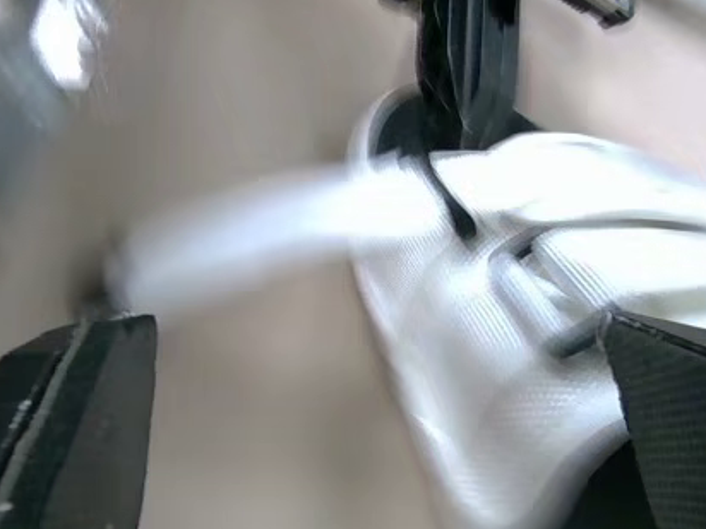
What depth does the camera see the surface at (514, 341) at, in mm? Reply in plain English.
=> Relative to the camera, the surface at (514, 341) sits at a depth of 134mm.
What's the as-the-crow-flies distance from the surface at (696, 481) to the surface at (358, 404), in mm? Reply in plain English.
=> Between the surface at (696, 481) and the surface at (358, 404), the distance is 120mm.
Please tell me the depth of the surface at (386, 98) as seen from the camera. Give it in mm. Reply in plain English.
=> The camera is separated from the surface at (386, 98) by 258mm.
For this image, determine the depth of the surface at (358, 404). Give it in mm. Reply in plain English.
=> The surface at (358, 404) is at a depth of 193mm.
Estimate how far from the lens the surface at (696, 481) is. Give it in mm. Reply in plain English.
=> Looking through the camera, the surface at (696, 481) is about 80mm away.
From this vantage point, how far off is the surface at (434, 362), in mm? Reply in plain English.
=> The camera sees the surface at (434, 362) at a depth of 162mm.
Checking: how far is the surface at (64, 332) from my camera right now, in mm? Reply in plain English.
=> The camera sees the surface at (64, 332) at a depth of 79mm.
Distance, the surface at (434, 362) to the surface at (573, 245), in mm? Reply in plain English.
=> The 3D distance between the surface at (434, 362) and the surface at (573, 245) comes to 44mm.
